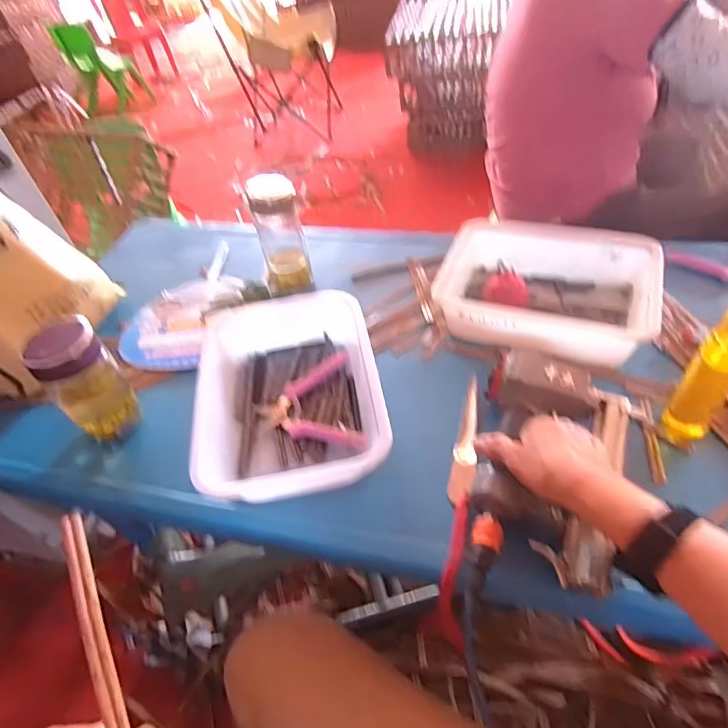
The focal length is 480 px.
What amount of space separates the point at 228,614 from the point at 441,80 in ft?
6.291

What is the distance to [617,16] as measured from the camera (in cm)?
71.1

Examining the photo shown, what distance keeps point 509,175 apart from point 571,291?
373mm

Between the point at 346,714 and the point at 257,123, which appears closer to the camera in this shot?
the point at 346,714

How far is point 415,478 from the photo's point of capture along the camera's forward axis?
601mm

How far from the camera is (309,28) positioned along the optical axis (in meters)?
2.104

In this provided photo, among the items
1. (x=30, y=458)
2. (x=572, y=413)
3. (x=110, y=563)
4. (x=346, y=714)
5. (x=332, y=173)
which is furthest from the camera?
(x=332, y=173)

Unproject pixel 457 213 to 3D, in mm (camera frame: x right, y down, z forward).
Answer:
(332, -538, 1689)

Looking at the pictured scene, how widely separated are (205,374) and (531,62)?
76.2cm

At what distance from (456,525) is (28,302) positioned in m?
0.596

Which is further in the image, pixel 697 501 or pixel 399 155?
pixel 399 155

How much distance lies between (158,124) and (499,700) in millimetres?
2740

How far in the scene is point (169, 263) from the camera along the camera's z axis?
844 mm

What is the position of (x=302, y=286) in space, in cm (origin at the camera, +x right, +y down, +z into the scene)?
(-9.8, -12.4, 75.9)

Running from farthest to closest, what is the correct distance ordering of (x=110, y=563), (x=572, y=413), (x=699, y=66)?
1. (x=110, y=563)
2. (x=699, y=66)
3. (x=572, y=413)

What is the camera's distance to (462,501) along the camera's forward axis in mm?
489

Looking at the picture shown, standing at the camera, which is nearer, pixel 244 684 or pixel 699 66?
pixel 244 684

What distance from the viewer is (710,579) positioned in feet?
1.014

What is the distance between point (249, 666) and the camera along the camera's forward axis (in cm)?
49.5

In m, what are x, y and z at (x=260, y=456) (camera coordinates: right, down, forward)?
(-0.121, 0.107, 0.552)

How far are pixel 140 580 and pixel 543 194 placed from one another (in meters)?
1.084

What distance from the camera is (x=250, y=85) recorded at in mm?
2178

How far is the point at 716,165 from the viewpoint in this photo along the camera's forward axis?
1027mm
